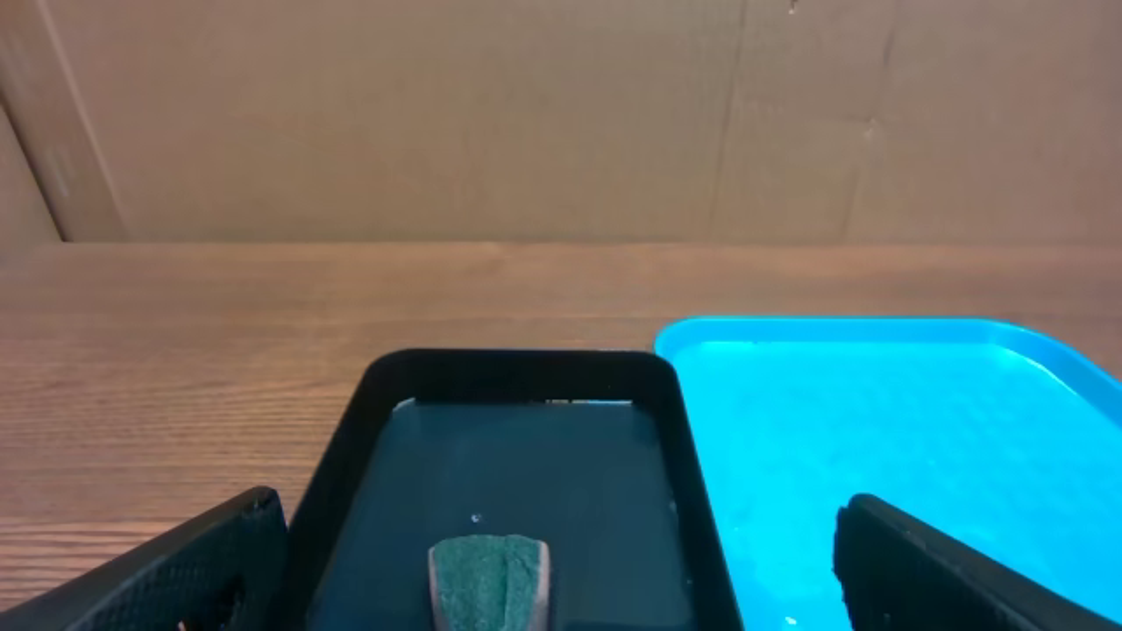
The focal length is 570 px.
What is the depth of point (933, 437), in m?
0.346
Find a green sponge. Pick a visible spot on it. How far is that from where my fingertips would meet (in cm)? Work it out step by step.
Where the fingertips would meet: pixel (557, 518), depth ≈ 9.5 cm
Green sponge: pixel (488, 570), depth ≈ 23.8 cm
Forward = object depth − fingertip depth = 23.8 − 9.5 = 14.3 cm
Right of the fingertips ≈ -3.0 cm
Down from the fingertips ≈ 7.2 cm
Total distance = √(forward² + right² + down²) = √(14.3² + (-3.0)² + 7.2²) = 16.3 cm
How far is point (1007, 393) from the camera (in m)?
0.384
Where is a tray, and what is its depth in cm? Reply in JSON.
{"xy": [944, 414], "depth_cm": 36.4}
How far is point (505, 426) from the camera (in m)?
0.353
